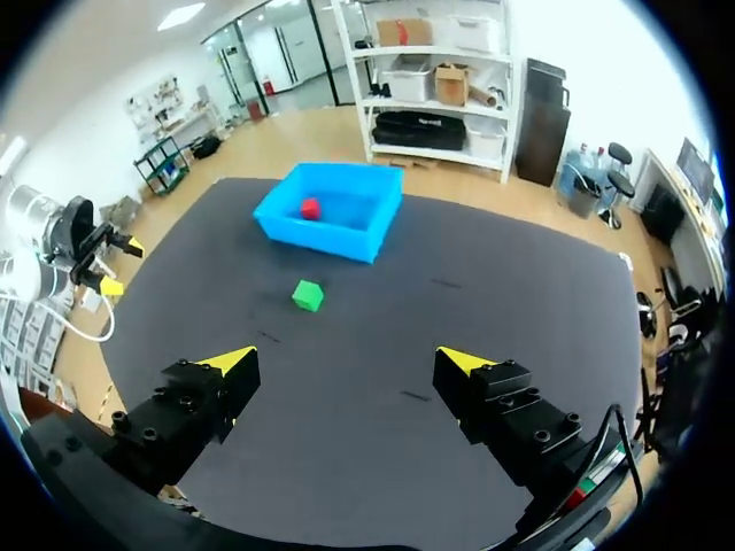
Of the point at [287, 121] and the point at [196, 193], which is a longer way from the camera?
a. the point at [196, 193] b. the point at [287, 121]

b

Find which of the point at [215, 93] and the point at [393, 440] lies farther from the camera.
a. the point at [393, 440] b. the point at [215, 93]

b

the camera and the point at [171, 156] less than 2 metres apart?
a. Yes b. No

b

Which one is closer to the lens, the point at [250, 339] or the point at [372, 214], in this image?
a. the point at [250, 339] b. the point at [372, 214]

a

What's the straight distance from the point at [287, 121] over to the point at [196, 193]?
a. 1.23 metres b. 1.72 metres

b

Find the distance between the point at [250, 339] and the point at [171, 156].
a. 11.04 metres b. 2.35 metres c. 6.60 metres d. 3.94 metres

d

